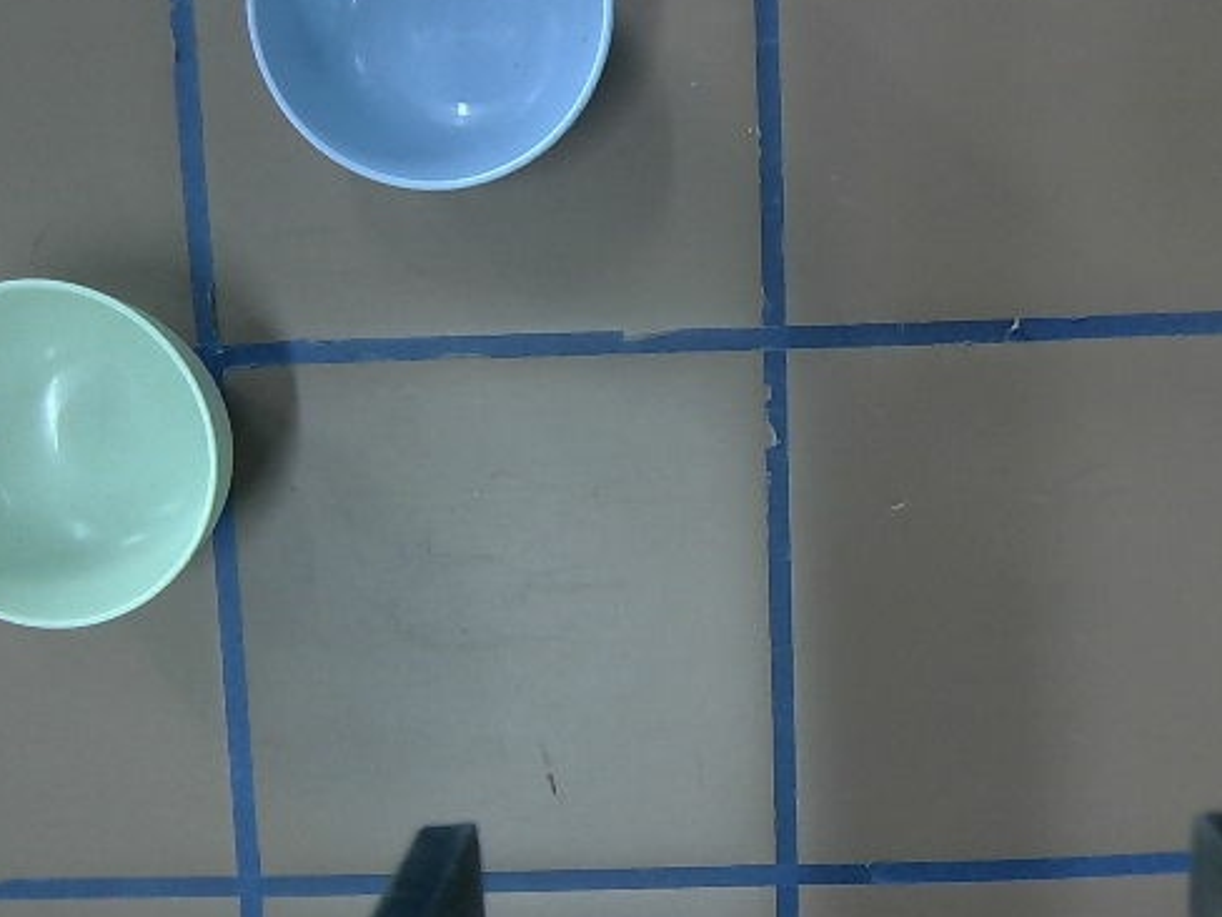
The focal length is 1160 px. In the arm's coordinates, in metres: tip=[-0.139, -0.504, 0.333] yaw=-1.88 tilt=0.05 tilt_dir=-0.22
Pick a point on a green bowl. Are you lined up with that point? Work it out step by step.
Green bowl: pixel (76, 422)
Going straight down, the gripper lands at: (778, 514)
Gap right in the picture ≈ -0.292 m
Gap up in the picture ≈ 0.047 m
Picture right, in the arm's axes = (cos(yaw), sin(yaw)) = (cos(-1.88), sin(-1.88)) = (-0.304, -0.953)
Picture up, in the arm's axes = (-sin(yaw), cos(yaw)) = (0.953, -0.304)
Move = gap right × picture right + gap up × picture up = -0.292 × (-0.304, -0.953) + 0.047 × (0.953, -0.304) = (0.134, 0.264) m
Goal = tip + move = (-0.139, -0.504) + (0.134, 0.264) = (-0.005, -0.240) m
Length of the move = √(0.134² + 0.264²) = 0.296 m
Lined up (within 0.02 m)? 0.296 ≥ 0.02, so no
